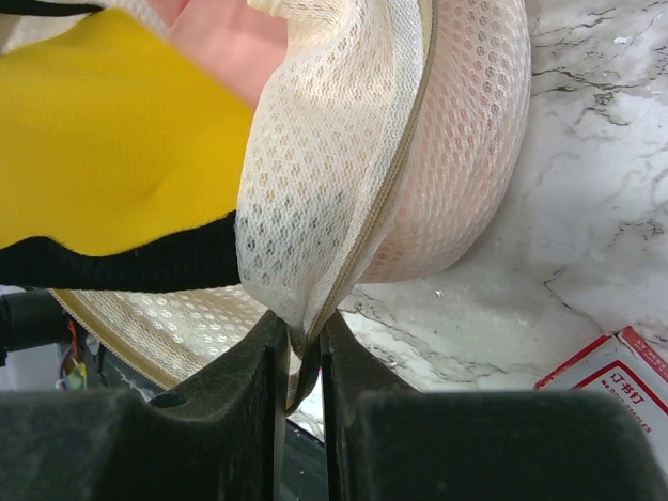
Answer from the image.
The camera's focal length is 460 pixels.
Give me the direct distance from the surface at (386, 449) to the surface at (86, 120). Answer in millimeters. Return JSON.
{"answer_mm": 166}
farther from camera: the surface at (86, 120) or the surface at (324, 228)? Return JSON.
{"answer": "surface at (86, 120)"}
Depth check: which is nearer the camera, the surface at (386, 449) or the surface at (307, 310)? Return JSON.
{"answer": "surface at (386, 449)"}
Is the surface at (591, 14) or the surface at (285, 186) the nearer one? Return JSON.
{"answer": "surface at (285, 186)"}
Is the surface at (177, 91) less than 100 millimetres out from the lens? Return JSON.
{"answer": false}
